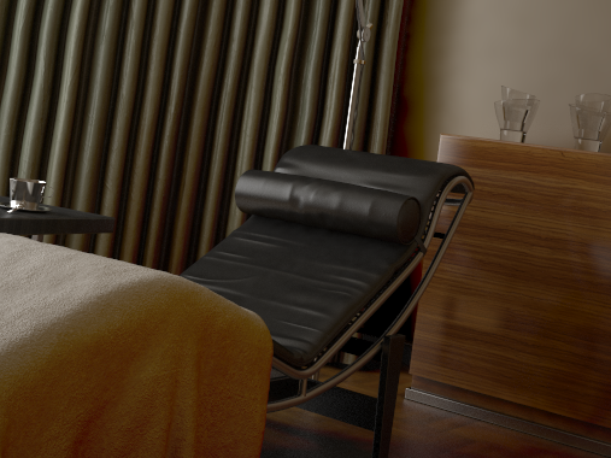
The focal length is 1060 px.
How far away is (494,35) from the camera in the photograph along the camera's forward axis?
395 centimetres

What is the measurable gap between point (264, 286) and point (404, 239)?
39 centimetres

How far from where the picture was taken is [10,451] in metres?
1.83

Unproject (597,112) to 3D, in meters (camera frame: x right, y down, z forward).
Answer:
(0.94, -0.37, 3.40)

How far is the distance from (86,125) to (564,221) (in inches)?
66.5

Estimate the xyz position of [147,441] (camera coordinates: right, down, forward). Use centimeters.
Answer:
(-29, 39, 205)

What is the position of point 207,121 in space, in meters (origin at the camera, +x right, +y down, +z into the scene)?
(-0.36, -0.40, 3.94)

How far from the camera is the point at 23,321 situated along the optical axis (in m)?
1.90

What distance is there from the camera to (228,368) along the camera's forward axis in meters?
2.25

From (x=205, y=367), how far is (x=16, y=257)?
1.44ft

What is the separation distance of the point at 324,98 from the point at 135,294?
81.2 inches

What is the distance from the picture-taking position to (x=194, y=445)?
214cm

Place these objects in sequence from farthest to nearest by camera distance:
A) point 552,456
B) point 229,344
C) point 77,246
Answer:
point 77,246, point 552,456, point 229,344

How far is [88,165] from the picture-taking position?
3.79 metres

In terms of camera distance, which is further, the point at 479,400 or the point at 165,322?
the point at 479,400

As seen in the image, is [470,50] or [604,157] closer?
[604,157]

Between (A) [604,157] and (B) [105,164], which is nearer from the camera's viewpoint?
(A) [604,157]

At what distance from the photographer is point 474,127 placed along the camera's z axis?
400 cm

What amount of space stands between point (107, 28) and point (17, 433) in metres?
2.20

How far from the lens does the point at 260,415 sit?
2327 mm

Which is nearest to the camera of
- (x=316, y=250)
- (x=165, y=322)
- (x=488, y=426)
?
(x=165, y=322)

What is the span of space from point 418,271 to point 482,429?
2.87 ft

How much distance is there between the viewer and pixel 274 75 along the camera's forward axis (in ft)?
13.0
